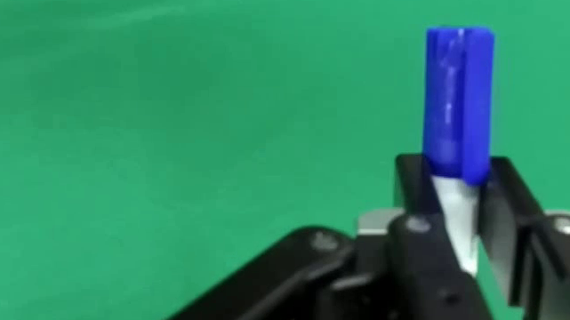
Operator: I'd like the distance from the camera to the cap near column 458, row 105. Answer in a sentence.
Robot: The camera sees the cap near column 458, row 105 at a depth of 15.6 cm.
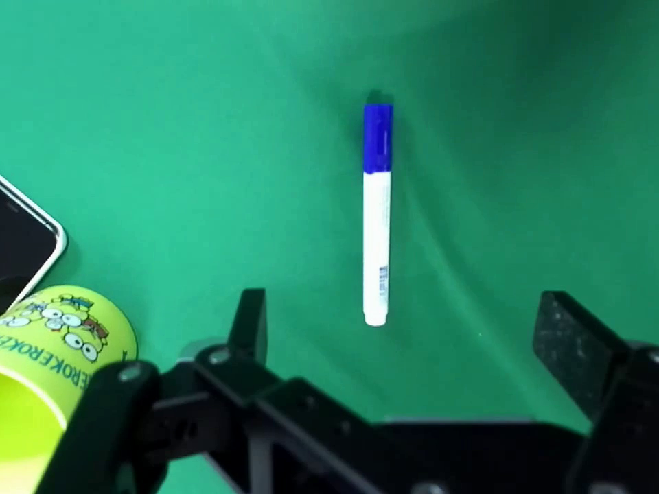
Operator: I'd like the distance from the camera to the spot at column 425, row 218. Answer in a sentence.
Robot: The camera sees the spot at column 425, row 218 at a depth of 30.8 cm.
